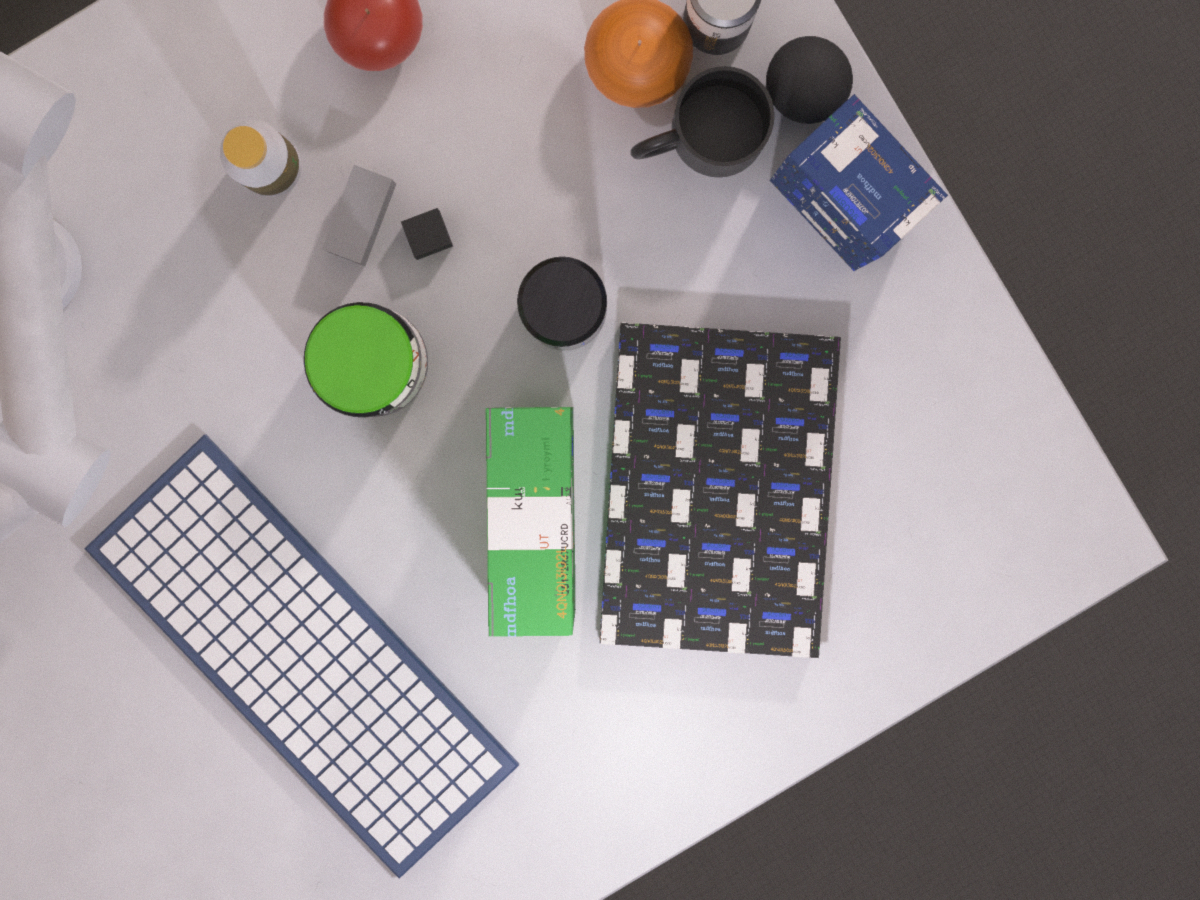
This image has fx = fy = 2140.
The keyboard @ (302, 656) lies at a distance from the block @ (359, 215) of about 1.1 ft.
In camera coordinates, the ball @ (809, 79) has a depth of 5.3 ft.
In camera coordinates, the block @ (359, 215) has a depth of 5.4 ft.
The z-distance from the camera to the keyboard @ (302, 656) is 5.5 ft.
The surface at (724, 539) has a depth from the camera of 5.5 ft.
